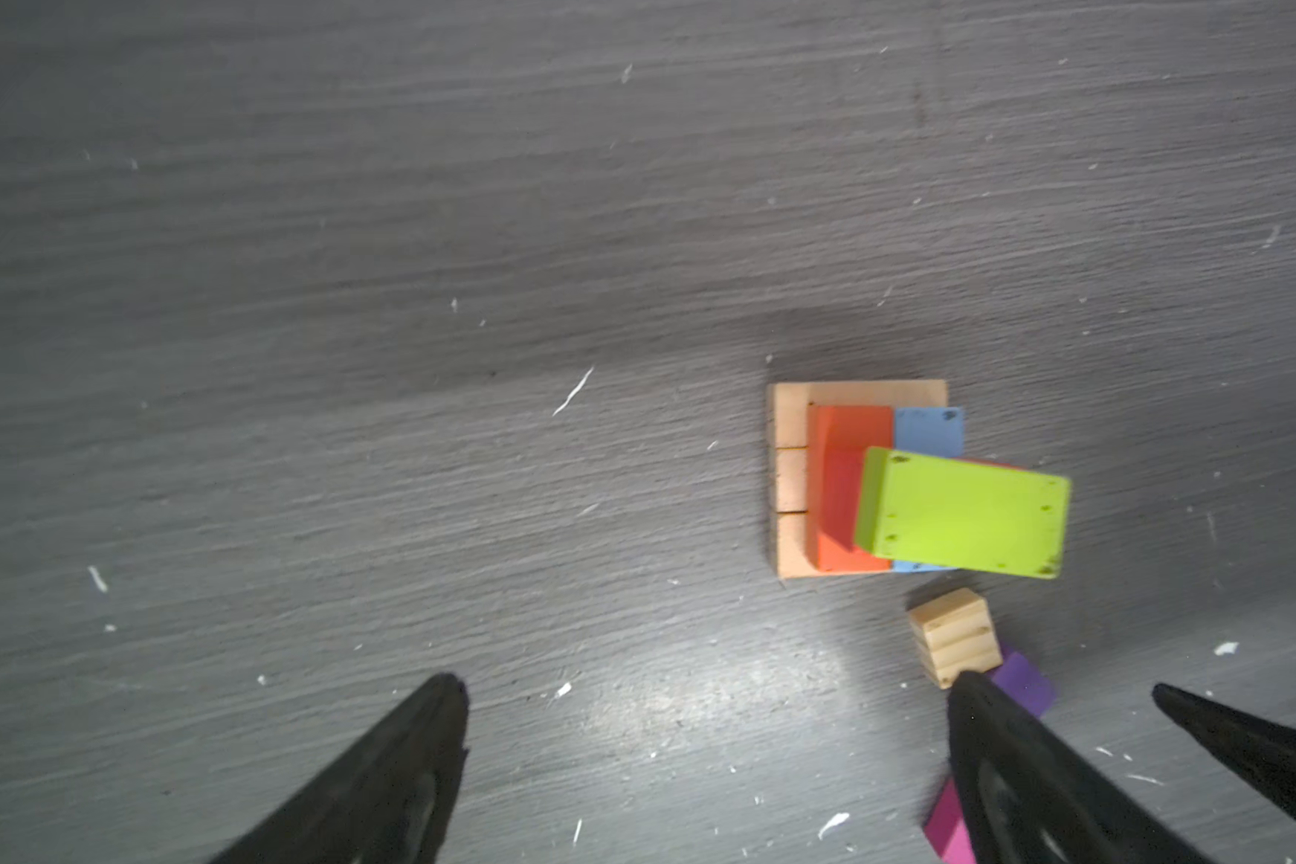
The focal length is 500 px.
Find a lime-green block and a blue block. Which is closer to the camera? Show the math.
Lime-green block: pixel (948, 511), depth ≈ 14.8 cm
Blue block: pixel (929, 431), depth ≈ 19.4 cm
Depths: 14.8 < 19.4
Answer: lime-green block
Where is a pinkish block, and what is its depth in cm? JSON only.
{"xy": [948, 837], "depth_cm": 21.8}
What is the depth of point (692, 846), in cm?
21.8
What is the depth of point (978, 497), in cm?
14.9
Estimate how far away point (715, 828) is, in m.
0.219
